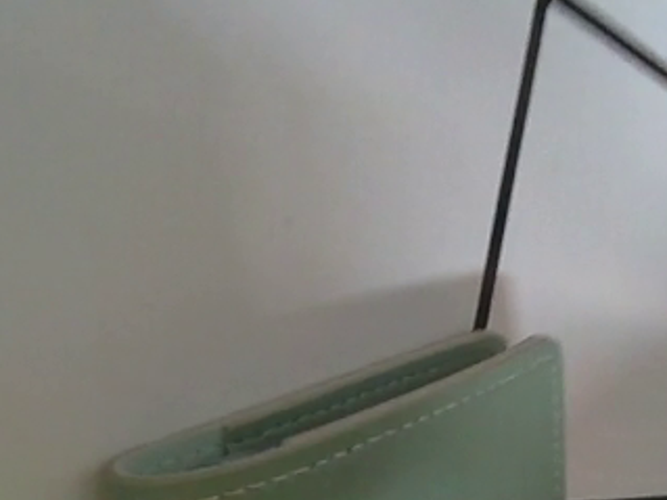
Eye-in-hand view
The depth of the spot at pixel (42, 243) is 10.0 cm.
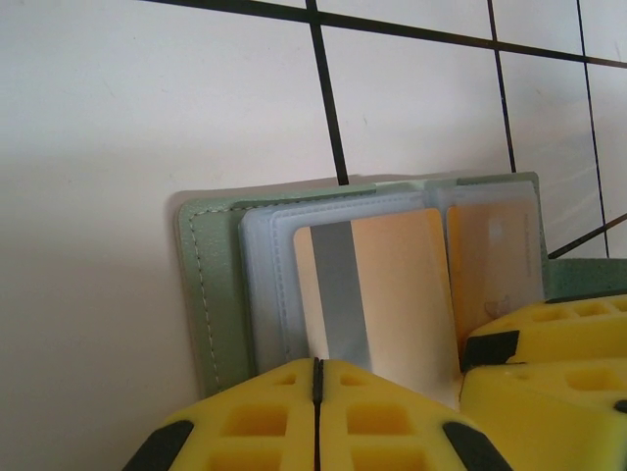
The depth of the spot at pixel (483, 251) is 13.4 cm.
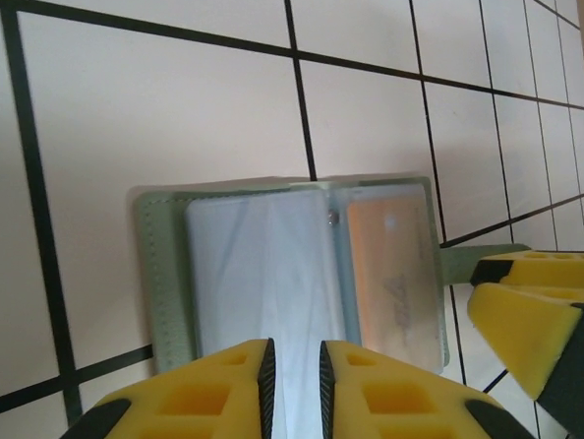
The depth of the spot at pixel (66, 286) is 10.3 cm.
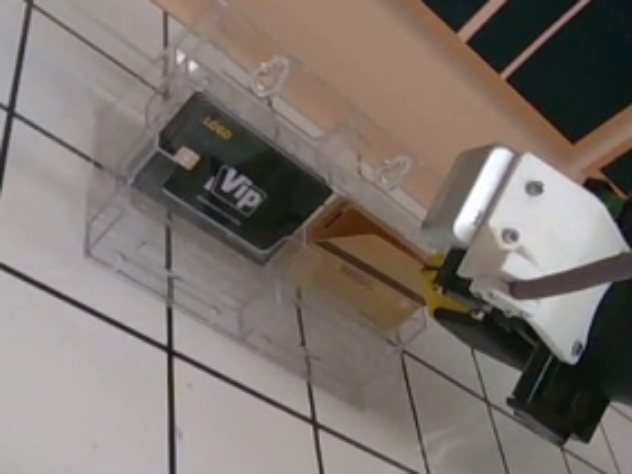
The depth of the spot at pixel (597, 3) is 71.5 cm.
